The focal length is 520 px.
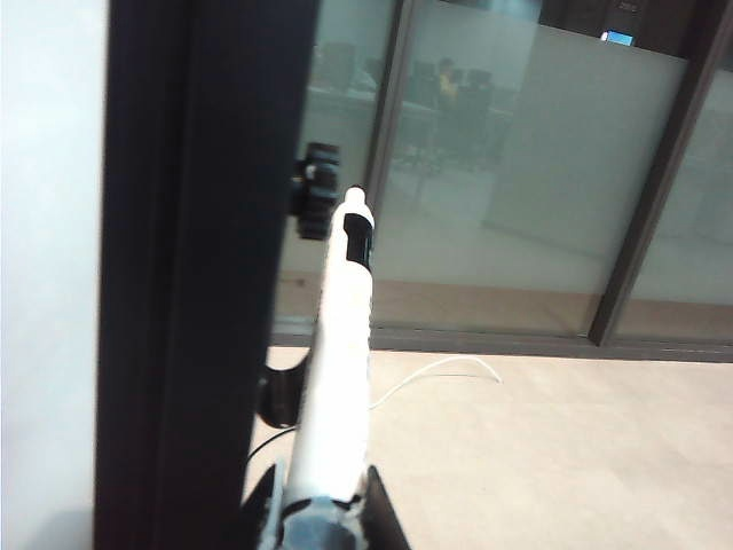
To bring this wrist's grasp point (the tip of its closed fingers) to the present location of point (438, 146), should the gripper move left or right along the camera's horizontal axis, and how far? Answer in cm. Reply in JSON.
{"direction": "right", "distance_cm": 20.5}

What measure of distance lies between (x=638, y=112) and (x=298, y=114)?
1862 mm

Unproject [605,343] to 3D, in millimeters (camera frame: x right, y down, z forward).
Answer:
(889, 267, 2002)

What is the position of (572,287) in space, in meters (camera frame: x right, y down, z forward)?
(0.726, 0.050, 1.906)

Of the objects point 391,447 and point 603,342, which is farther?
point 603,342

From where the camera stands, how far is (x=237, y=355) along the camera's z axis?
0.111 m

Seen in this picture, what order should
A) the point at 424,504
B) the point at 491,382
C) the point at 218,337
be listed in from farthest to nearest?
1. the point at 491,382
2. the point at 424,504
3. the point at 218,337

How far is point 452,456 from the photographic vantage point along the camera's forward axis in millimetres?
1444

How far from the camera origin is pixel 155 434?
118 mm

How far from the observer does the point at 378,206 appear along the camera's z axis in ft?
5.273

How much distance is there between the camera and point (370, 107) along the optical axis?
1.497 metres

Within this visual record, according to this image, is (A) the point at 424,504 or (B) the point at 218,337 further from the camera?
(A) the point at 424,504

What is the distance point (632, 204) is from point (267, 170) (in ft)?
6.430

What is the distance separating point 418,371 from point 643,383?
3.007 feet

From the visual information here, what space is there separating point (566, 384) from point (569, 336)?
0.676ft

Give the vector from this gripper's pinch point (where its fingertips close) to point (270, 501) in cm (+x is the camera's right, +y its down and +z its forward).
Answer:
(-0.7, -0.1, -1.2)

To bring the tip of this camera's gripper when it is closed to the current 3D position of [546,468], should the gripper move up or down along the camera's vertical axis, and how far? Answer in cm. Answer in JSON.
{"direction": "down", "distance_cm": 51.3}

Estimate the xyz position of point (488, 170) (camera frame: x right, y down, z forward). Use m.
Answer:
(0.364, -0.325, 1.642)

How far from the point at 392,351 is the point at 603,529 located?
2.677 ft

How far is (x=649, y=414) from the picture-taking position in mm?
1830

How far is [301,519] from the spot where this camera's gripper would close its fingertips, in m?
0.011

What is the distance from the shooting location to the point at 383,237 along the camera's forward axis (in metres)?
1.659

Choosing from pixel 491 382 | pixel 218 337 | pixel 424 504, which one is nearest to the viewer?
pixel 218 337

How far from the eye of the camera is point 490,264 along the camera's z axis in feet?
5.871

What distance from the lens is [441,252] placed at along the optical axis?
1.728m

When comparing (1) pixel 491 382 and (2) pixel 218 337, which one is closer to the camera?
(2) pixel 218 337

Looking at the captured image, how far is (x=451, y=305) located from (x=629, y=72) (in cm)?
91.6
